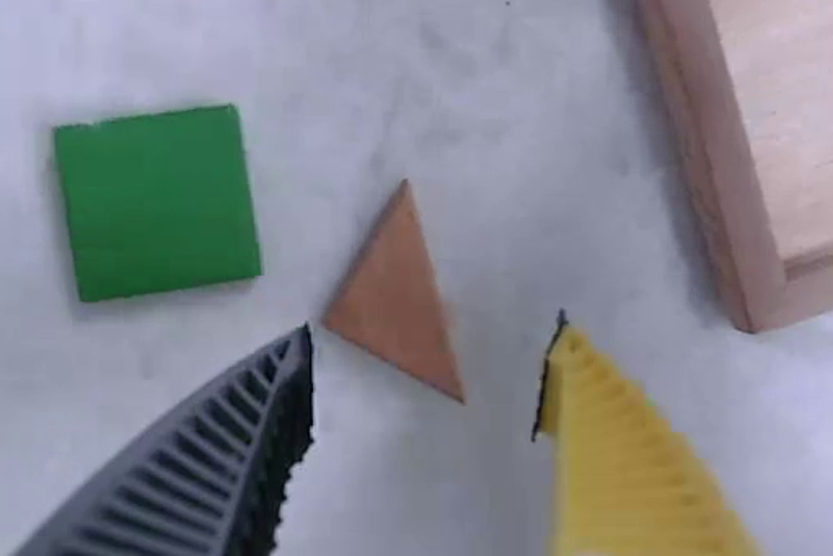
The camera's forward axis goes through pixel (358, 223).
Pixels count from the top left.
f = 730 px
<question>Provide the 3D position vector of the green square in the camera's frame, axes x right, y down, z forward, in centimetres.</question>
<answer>(-3.8, -0.4, 14.0)</answer>
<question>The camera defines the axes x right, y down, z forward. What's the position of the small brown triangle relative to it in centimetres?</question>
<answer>(0.8, 1.5, 14.8)</answer>
